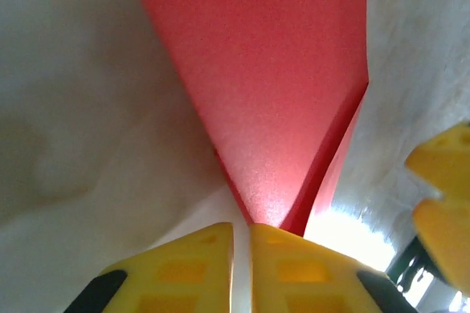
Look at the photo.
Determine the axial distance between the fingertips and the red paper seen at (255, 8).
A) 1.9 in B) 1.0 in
B) 1.0 in
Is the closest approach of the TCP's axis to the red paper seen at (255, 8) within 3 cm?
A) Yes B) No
B) No
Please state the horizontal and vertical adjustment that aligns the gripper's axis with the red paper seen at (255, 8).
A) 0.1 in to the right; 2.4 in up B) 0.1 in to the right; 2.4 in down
A) 0.1 in to the right; 2.4 in up
